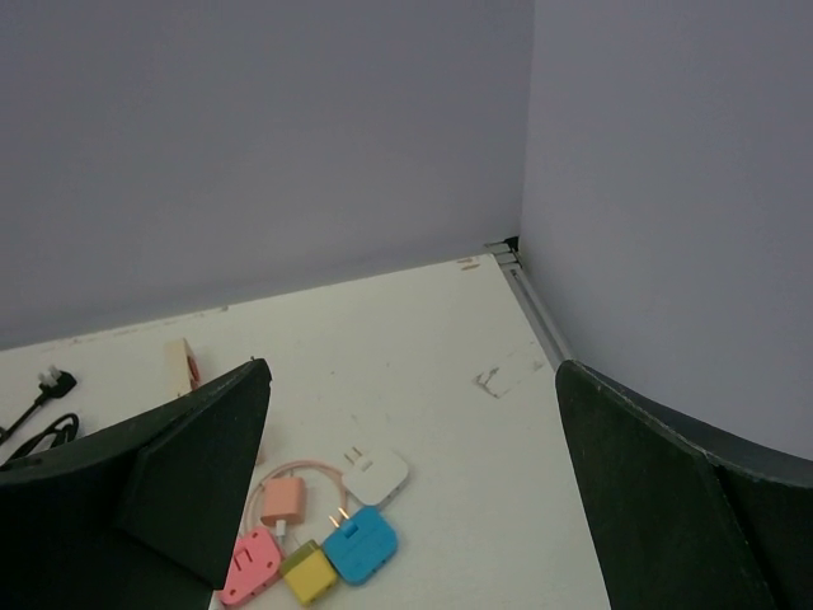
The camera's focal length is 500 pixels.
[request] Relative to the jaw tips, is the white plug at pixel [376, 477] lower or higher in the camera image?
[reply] Lower.
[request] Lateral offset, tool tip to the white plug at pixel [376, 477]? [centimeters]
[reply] Left: 4.4 cm.
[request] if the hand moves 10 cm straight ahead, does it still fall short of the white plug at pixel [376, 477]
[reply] Yes.
